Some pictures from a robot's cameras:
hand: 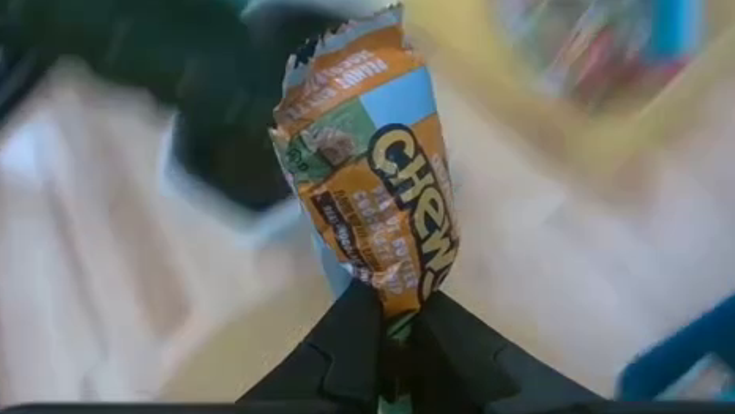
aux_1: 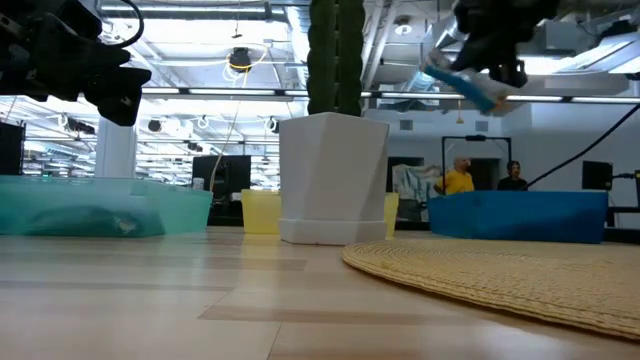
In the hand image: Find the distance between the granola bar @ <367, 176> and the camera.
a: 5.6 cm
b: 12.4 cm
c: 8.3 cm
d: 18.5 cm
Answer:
c
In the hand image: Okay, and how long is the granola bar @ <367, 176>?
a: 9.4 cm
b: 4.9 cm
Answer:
b
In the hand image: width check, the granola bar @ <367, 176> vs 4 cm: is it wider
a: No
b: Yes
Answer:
a
